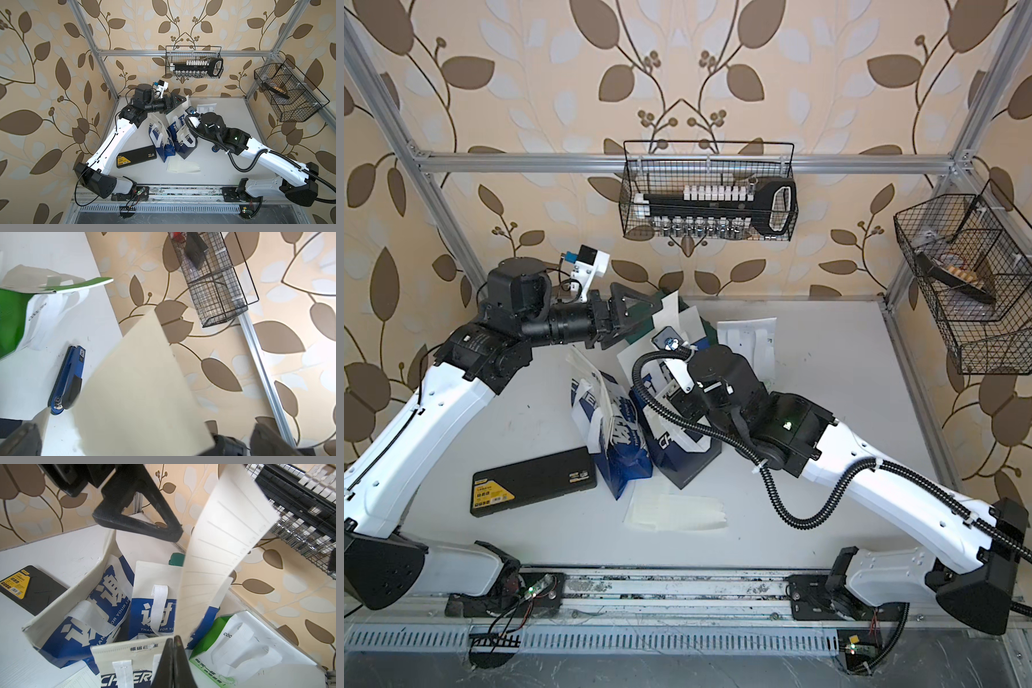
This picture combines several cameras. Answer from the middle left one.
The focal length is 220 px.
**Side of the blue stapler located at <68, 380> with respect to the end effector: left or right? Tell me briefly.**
To grasp the blue stapler located at <68, 380>, the jaws have to slide left.

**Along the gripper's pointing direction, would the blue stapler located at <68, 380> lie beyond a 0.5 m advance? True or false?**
False.

